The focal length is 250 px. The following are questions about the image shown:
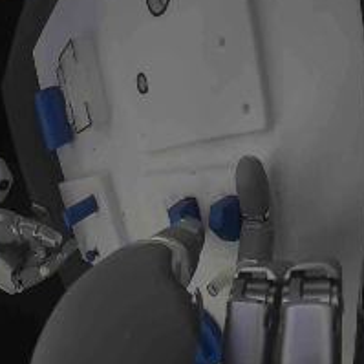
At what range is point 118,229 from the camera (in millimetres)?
261

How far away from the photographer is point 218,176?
0.150m

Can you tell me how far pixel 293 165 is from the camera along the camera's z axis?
0.403ft

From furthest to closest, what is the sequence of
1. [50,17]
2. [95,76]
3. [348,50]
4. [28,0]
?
1. [28,0]
2. [50,17]
3. [95,76]
4. [348,50]

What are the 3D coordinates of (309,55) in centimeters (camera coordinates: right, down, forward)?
(5.8, -5.0, 10.4)

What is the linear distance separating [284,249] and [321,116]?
0.218ft

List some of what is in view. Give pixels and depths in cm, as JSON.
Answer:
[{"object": "small blue peg", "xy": [209, 339], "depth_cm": 19.9}]

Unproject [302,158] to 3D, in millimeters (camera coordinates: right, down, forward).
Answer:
(61, -11, 118)

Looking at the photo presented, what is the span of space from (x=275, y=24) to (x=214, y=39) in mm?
32

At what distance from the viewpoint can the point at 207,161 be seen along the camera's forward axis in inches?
6.41

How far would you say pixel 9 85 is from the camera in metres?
0.507

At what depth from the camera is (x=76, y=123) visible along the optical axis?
0.789 ft

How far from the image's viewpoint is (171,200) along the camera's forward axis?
0.186 m

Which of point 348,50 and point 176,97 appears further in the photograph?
point 176,97

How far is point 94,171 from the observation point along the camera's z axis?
0.282 meters

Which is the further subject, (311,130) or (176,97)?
(176,97)

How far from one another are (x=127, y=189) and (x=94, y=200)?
50 millimetres

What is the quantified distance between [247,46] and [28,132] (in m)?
0.496
